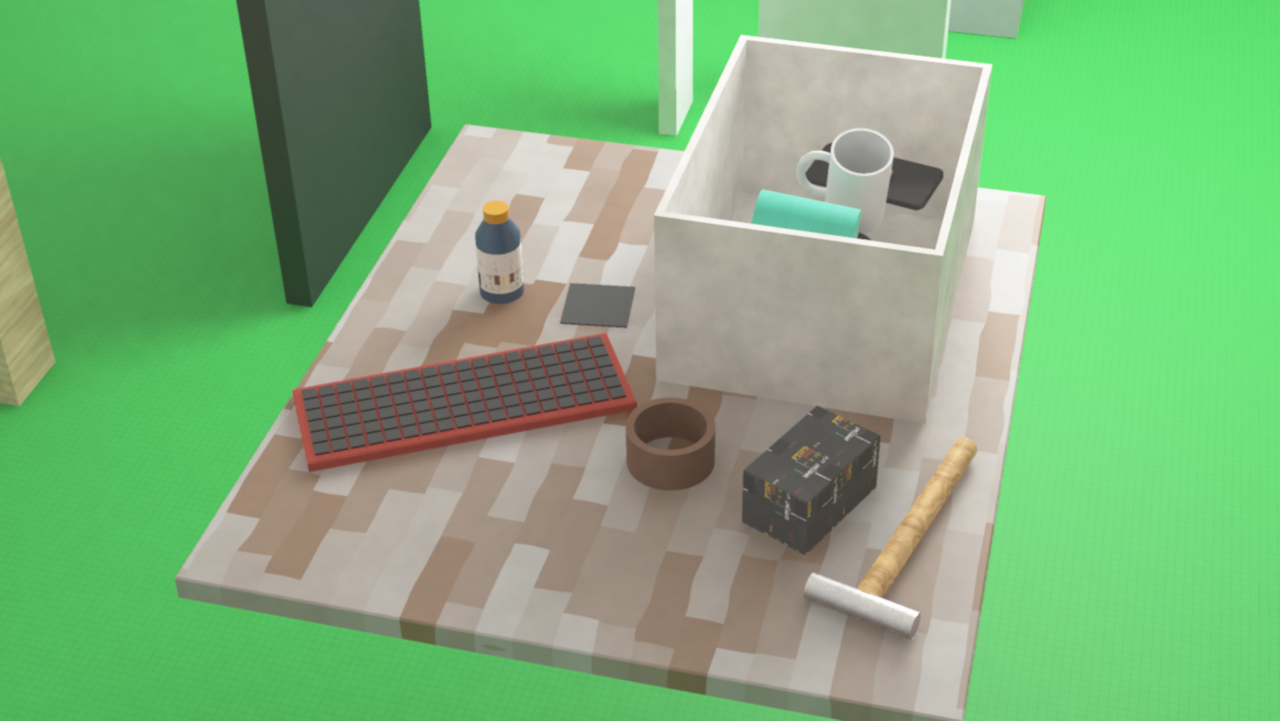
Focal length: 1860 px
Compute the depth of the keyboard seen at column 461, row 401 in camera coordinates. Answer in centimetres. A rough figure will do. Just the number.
201
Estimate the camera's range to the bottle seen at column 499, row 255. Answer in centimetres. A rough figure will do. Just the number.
214
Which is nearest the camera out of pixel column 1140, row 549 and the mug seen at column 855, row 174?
mug seen at column 855, row 174
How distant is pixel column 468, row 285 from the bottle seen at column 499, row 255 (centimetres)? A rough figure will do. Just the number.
9
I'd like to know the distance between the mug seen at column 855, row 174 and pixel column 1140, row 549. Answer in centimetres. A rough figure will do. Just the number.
99
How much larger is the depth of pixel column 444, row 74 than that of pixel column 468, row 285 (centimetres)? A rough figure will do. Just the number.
171
